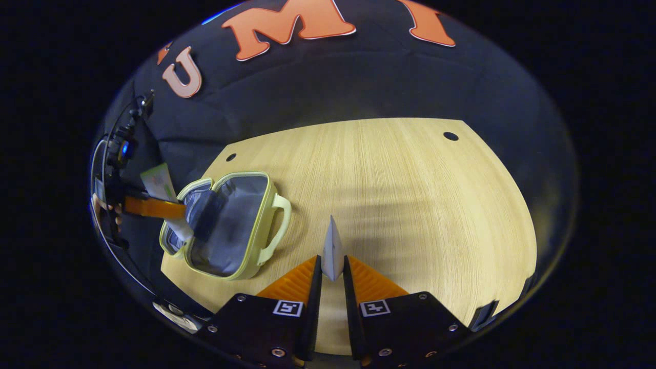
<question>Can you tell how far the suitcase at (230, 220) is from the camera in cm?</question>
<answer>Approximately 37.7 centimeters.</answer>
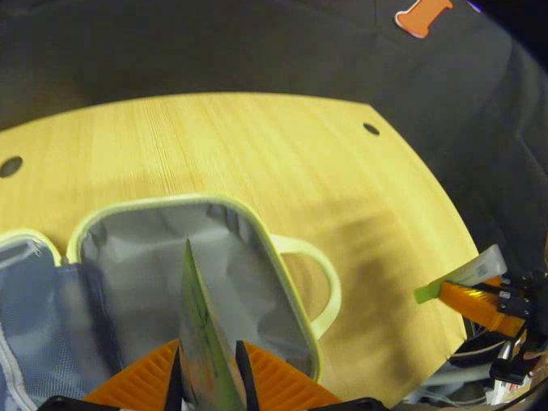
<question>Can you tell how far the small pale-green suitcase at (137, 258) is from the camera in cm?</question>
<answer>Approximately 27.7 centimeters.</answer>
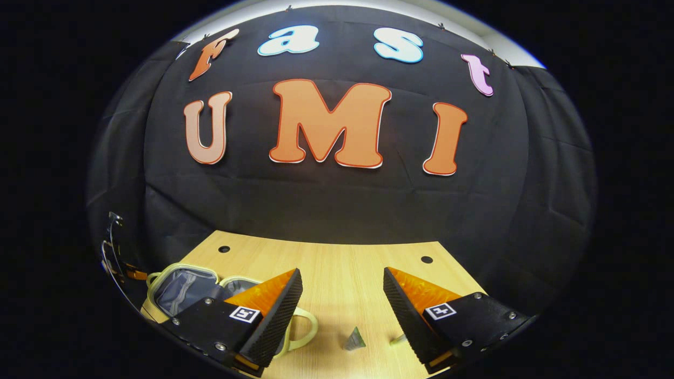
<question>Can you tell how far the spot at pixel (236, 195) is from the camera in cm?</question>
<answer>Approximately 61.2 centimeters.</answer>
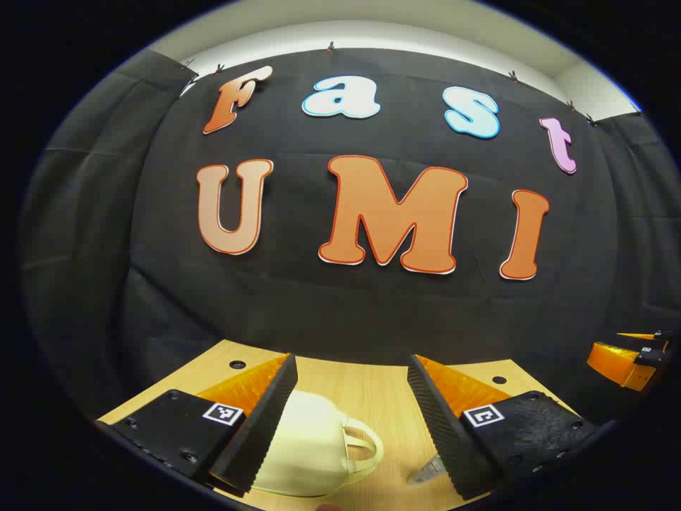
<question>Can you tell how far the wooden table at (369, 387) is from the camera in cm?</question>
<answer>Approximately 63.8 centimeters.</answer>
